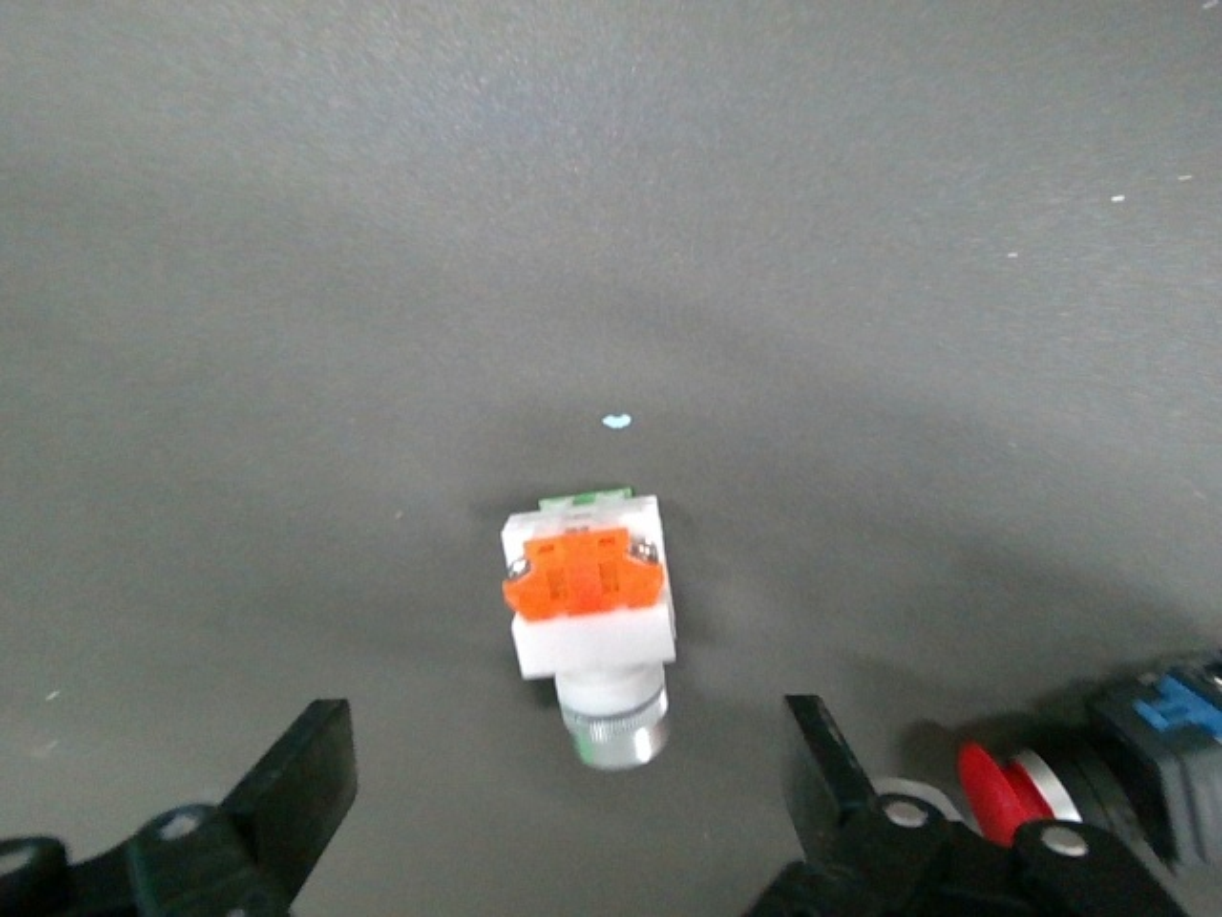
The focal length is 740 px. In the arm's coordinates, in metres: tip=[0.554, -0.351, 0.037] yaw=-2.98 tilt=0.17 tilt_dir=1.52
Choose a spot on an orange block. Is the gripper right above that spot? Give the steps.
Orange block: at (589, 608)
Spot straight below the gripper: (577, 704)
Error right in the picture: about 0.005 m
Error up in the picture: about 0.028 m
Picture right, in the arm's axes = (cos(yaw), sin(yaw)) = (cos(-2.98), sin(-2.98)) = (-0.987, -0.161)
Picture up, in the arm's axes = (-sin(yaw), cos(yaw)) = (0.161, -0.987)
Move = error right * picture right + error up * picture up = 0.005 * (-0.987, -0.161) + 0.028 * (0.161, -0.987) = (0.000, -0.028) m
Goal = tip + move = (0.554, -0.351) + (0.000, -0.028) = (0.554, -0.379) m
Length of the move = sqrt(0.000^2 + (-0.028)^2) = 0.028 m
Lined up (within 0.02 m)? 0.028 >= 0.02, so no
